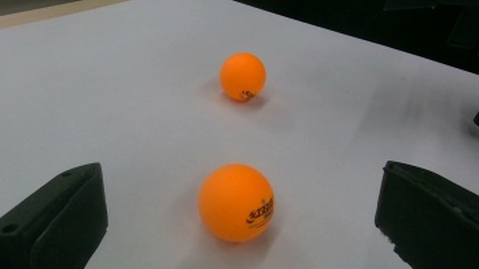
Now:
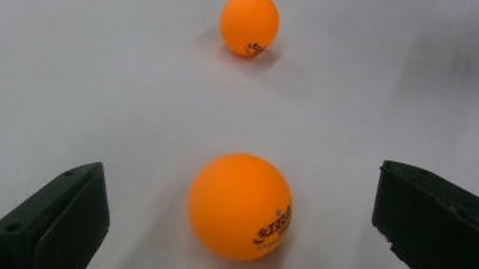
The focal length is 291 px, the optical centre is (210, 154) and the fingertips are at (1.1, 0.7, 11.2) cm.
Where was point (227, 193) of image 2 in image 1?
[227, 187]
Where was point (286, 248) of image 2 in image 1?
[272, 238]
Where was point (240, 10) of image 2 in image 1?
[235, 66]
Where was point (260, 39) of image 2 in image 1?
[251, 87]
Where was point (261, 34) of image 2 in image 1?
[252, 83]
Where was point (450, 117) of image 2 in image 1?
[404, 145]
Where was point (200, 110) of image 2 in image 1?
[203, 139]
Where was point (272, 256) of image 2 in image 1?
[261, 243]
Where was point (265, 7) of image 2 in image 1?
[255, 64]
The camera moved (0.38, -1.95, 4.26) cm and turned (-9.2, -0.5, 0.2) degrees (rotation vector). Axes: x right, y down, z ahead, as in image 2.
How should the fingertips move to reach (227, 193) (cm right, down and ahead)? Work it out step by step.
Same point in image 1: (227, 187)
Lens distortion: small
Corrected for the turn = (227, 187) rotated by (9.2, 0.5, -0.2) degrees = (229, 140)
Parallax in y = 140 - 193 = -53 px
Pixels from centre = 140 - 154 = -14 px
Depth = (focal length * move down - pixels from centre * move ahead) / parallax = (291 * (-1.95) - (-14) * 4.26) / (-53) = (-567.45 - (-59.64)) / (-53) = -507.81 / (-53) = 9.6 cm
Right of the camera = (x - centre x) * depth / focal length = (227 - 210) * 9.6 / 291 = 0.6 cm
Down from the camera = (y - centre y) * depth / focal length = (193 - 154) * 9.6 / 291 = 1.3 cm
Offset = (right, down, depth) - fingertips = (0.6, 1.3, 9.6) - (1.1, 0.7, 11.2) = (-0.5, 0.6, -1.6) cm
Between the fingers? yes
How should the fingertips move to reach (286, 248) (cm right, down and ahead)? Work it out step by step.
Same point in image 1: (272, 238)
Lens distortion: small
Corrected for the turn = (272, 238) rotated by (9.2, 0.5, -0.2) degrees = (273, 189)
Parallax in y = 189 - 248 = -59 px
Pixels from centre = 189 - 154 = 35 px
Depth = (focal length * move down - pixels from centre * move ahead) / parallax = (291 * (-1.95) - 35 * 4.26) / (-59) = (-567.45 - 149.1) / (-59) = -716.55 / (-59) = 12.1 cm
Right of the camera = (x - centre x) * depth / focal length = (286 - 210) * 12.1 / 291 = 3.2 cm
Down from the camera = (y - centre y) * depth / focal length = (248 - 154) * 12.1 / 291 = 3.9 cm
Offset = (right, down, depth) - fingertips = (3.2, 3.9, 12.1) - (1.1, 0.7, 11.2) = (2.1, 3.2, 0.9) cm
Between the fingers? no
